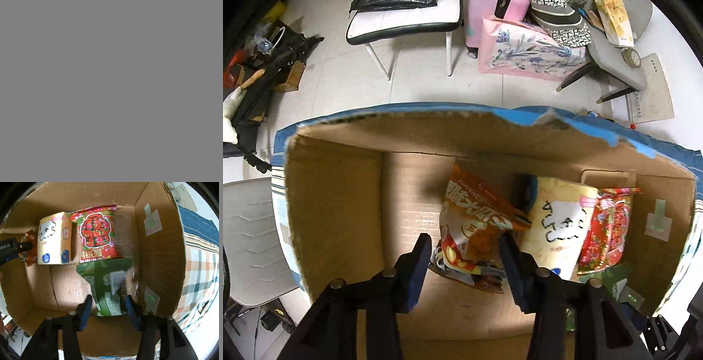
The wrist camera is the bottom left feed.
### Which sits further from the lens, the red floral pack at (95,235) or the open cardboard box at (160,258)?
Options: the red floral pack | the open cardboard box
the red floral pack

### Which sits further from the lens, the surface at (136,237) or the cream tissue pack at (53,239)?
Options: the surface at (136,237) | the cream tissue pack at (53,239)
the surface at (136,237)

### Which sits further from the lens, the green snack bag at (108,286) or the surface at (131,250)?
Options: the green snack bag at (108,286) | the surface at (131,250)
the surface at (131,250)

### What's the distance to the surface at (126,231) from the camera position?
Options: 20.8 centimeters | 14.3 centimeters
14.3 centimeters

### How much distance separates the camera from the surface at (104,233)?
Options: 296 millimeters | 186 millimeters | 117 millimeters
117 millimeters

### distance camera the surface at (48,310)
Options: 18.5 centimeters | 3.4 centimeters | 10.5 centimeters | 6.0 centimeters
18.5 centimeters

